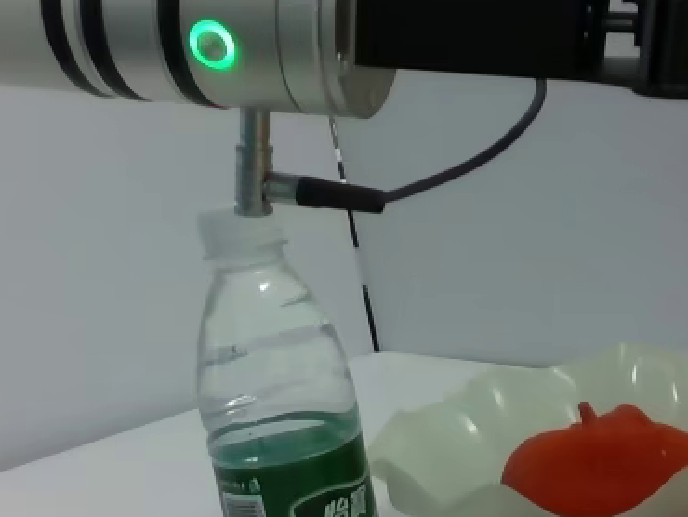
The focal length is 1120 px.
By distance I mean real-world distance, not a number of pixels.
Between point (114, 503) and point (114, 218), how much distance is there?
0.27 meters

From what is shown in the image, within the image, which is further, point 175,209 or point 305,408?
point 175,209

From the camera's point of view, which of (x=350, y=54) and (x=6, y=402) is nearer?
(x=350, y=54)

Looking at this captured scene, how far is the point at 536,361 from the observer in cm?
82.8

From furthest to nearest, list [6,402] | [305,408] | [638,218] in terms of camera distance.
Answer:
[6,402], [638,218], [305,408]

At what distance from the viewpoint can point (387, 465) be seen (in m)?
0.47

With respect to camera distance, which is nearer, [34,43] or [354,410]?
[34,43]

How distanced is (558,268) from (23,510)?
392mm

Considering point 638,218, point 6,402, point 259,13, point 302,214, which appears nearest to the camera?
point 259,13

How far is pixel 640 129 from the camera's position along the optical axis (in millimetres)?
704

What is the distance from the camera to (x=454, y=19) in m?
0.30

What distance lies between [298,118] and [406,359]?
0.23m

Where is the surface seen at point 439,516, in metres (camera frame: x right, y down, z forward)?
(0.036, 0.098, 0.430)

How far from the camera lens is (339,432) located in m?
0.42

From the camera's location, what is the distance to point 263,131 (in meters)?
0.39

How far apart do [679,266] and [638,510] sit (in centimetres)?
34.9

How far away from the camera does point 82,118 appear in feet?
2.89

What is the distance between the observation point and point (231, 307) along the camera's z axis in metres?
0.42

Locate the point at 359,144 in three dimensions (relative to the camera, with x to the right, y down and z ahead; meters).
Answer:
(0.014, -0.098, 0.961)

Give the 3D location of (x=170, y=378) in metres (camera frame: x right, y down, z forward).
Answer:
(-0.142, 0.098, 0.916)

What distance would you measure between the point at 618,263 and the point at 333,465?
1.255 feet

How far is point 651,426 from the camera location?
436 millimetres

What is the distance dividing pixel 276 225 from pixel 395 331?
561mm
